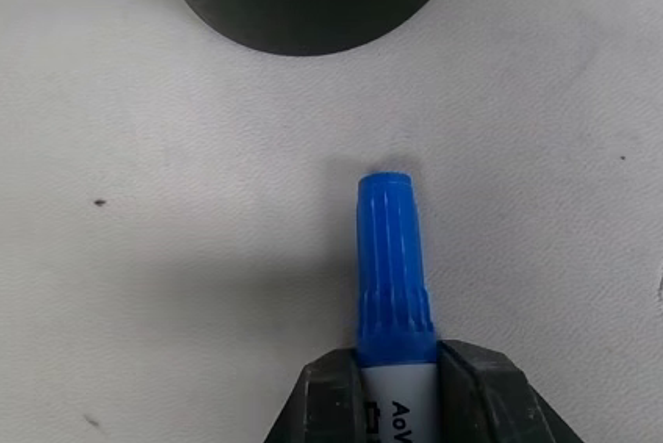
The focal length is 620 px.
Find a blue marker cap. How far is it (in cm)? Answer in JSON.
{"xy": [396, 334], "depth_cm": 9.6}
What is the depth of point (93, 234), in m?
0.118
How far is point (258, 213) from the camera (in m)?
0.113
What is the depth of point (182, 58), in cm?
12.0
